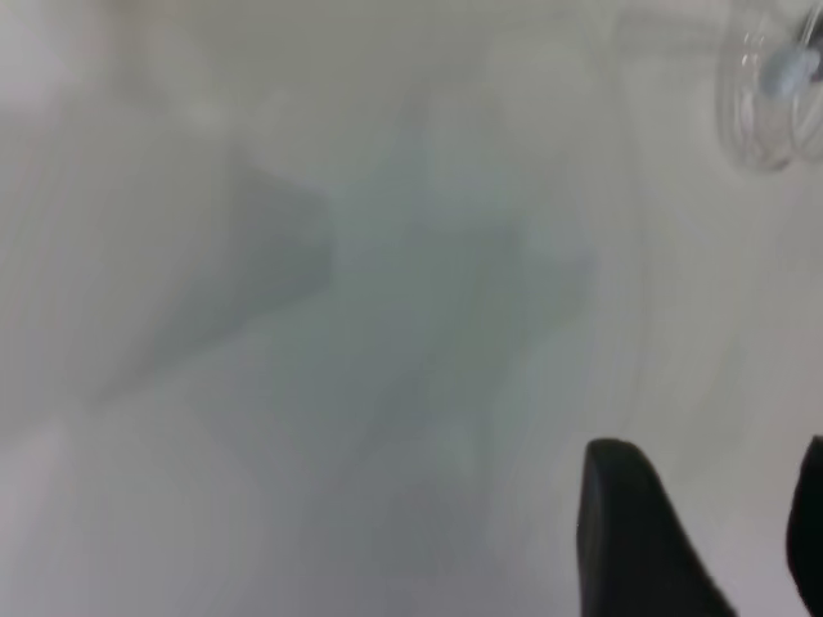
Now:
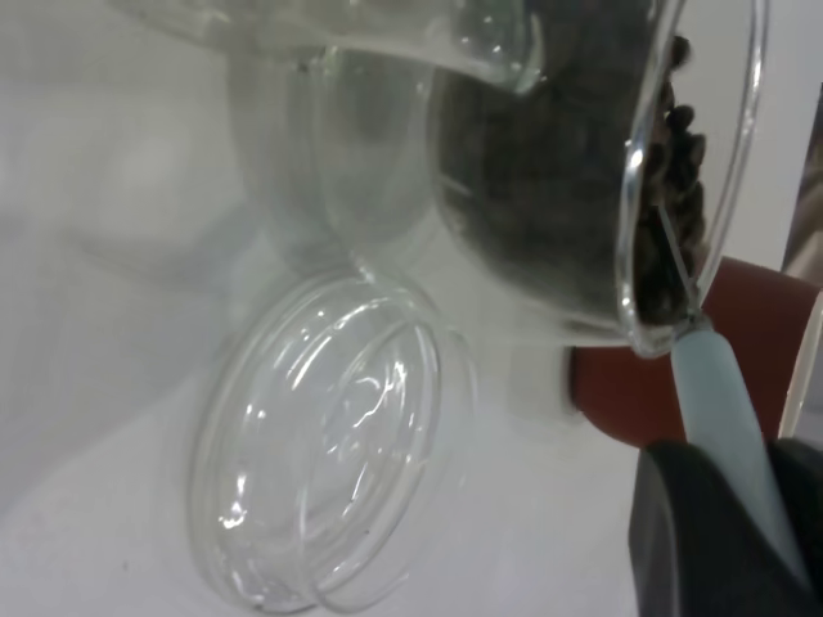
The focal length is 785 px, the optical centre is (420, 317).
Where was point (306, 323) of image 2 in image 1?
out of view
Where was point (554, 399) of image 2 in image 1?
out of view
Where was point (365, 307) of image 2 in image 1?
out of view
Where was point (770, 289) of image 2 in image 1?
out of view
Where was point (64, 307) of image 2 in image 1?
out of view
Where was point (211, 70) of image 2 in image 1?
out of view
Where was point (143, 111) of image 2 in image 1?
out of view
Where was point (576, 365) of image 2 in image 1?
out of view
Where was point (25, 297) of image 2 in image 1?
out of view
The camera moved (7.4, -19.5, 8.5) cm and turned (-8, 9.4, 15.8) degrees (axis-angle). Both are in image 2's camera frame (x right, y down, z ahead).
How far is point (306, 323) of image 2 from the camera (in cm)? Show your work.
Same point in image 1: out of view, so can't triangulate
Depth ≈ 19.2 cm
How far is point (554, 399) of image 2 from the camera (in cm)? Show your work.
Same point in image 1: out of view, so can't triangulate
Depth ≈ 35.0 cm
